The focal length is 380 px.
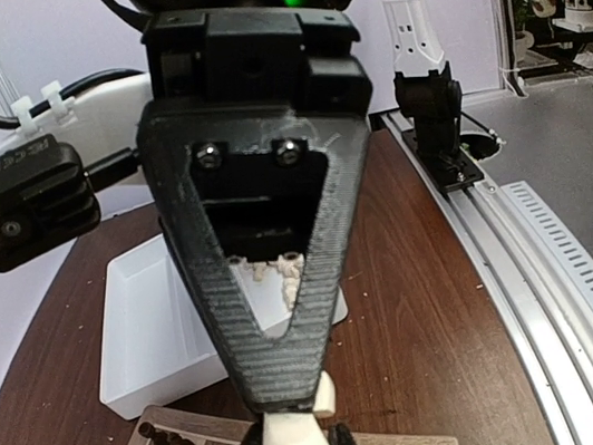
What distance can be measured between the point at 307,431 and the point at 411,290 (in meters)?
0.318

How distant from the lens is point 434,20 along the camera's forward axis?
613 millimetres

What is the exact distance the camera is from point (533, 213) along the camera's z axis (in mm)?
391

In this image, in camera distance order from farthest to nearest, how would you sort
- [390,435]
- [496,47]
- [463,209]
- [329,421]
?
[496,47]
[463,209]
[329,421]
[390,435]

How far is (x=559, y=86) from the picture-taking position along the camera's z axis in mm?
631

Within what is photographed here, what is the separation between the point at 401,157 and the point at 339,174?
519 mm

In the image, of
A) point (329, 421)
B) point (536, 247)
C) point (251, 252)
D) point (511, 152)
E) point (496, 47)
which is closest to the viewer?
point (251, 252)

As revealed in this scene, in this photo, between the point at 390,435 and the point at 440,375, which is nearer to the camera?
the point at 390,435

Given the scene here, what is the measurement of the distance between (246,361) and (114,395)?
0.352 metres

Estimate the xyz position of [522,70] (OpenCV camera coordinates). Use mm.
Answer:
(545, -375, 752)

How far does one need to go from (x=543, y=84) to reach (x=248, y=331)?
851 millimetres

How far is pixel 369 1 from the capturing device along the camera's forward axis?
0.605 metres

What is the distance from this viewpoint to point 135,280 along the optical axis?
1.746 feet

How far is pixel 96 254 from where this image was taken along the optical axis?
2.155ft

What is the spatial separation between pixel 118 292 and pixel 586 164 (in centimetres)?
69.8

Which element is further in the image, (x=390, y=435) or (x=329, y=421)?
(x=329, y=421)

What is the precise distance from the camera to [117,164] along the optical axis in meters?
0.122

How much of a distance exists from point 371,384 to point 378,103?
0.582 meters

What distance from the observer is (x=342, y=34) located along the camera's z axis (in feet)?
0.328

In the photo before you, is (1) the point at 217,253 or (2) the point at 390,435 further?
(2) the point at 390,435

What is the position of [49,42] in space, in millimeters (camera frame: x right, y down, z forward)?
(-500, -375, 596)

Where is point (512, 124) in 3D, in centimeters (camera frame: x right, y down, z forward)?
(36.9, -17.3, 55.9)

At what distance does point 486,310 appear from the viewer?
31.9cm
